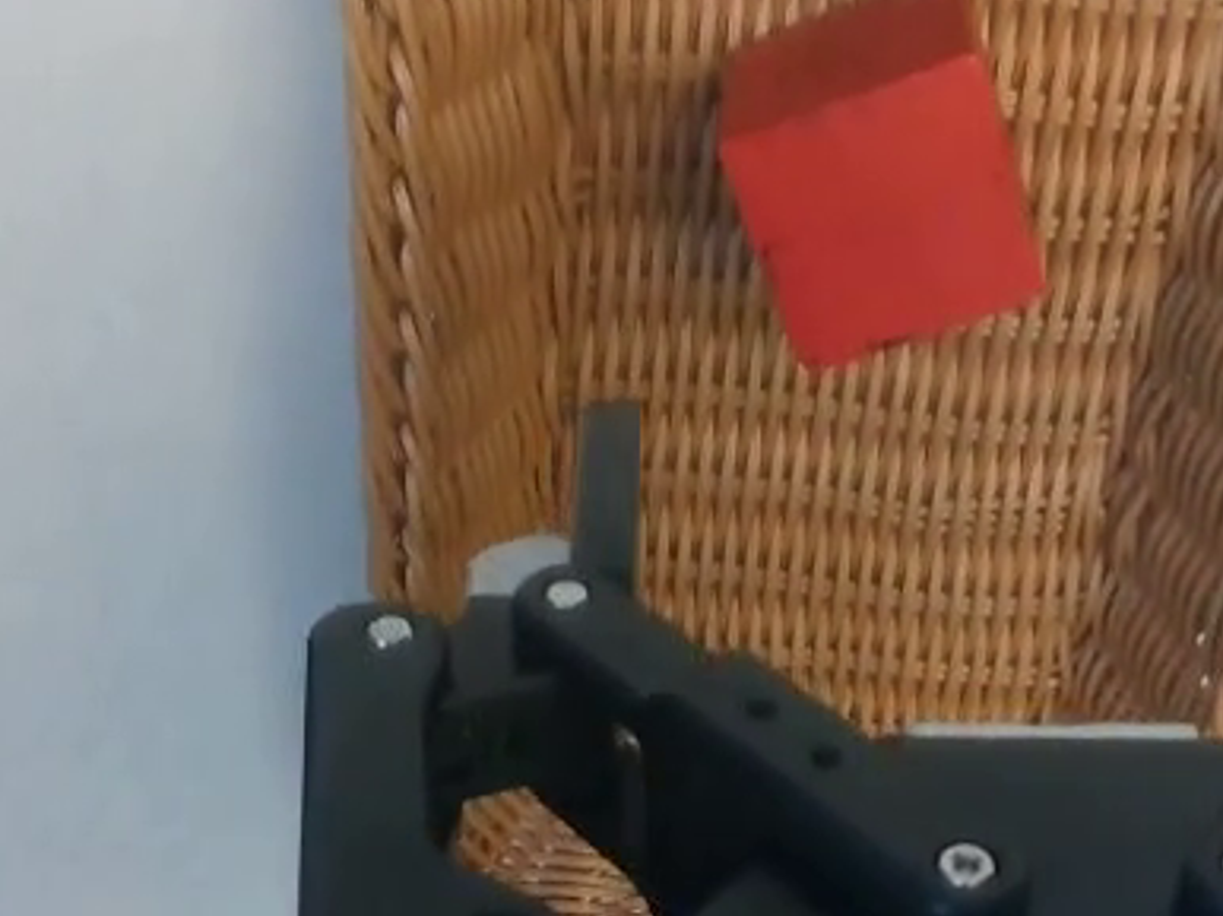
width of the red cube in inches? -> Probably around 2.0 in.
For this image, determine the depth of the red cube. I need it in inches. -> Roughly 13.7 in.
